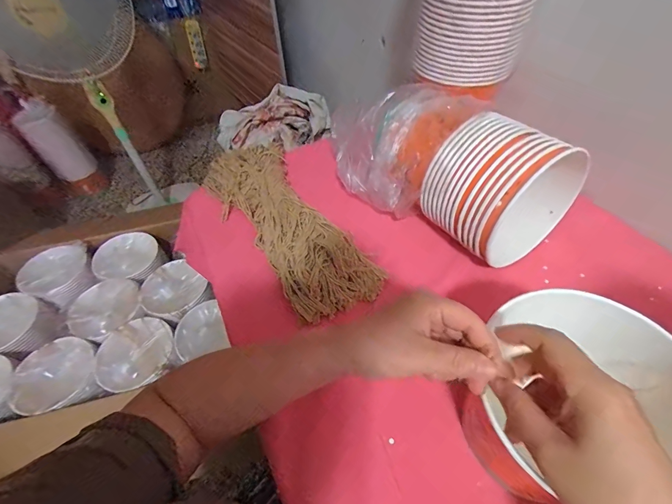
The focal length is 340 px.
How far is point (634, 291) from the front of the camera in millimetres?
452

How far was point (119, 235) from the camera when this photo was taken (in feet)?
3.15

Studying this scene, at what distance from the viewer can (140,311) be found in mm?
817

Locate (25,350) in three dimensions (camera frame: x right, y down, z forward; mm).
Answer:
(-739, 234, 801)

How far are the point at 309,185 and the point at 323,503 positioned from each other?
1.895 feet

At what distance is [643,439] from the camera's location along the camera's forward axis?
0.570ft

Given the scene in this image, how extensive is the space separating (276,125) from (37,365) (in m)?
0.87

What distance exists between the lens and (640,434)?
174 millimetres

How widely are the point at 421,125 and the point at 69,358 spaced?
0.84 m

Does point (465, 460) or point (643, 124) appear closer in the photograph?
point (465, 460)

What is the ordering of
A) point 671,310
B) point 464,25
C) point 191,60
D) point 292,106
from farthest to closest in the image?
point 191,60 → point 292,106 → point 464,25 → point 671,310

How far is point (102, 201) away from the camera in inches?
69.51

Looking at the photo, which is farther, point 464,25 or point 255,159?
point 255,159

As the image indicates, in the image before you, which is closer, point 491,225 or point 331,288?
point 491,225

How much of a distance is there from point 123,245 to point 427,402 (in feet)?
3.02

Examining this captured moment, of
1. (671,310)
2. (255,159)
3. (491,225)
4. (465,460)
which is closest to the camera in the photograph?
(465,460)

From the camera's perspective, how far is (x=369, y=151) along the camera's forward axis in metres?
0.53

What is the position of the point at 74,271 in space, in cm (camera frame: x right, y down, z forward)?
(-70.9, 5.3, 91.5)

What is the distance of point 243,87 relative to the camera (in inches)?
81.77

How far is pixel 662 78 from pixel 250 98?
2048 mm

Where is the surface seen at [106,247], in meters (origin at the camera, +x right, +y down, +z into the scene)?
(-0.636, -0.013, 0.934)

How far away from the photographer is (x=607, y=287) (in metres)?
0.47

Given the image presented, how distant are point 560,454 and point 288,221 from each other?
1.279 ft
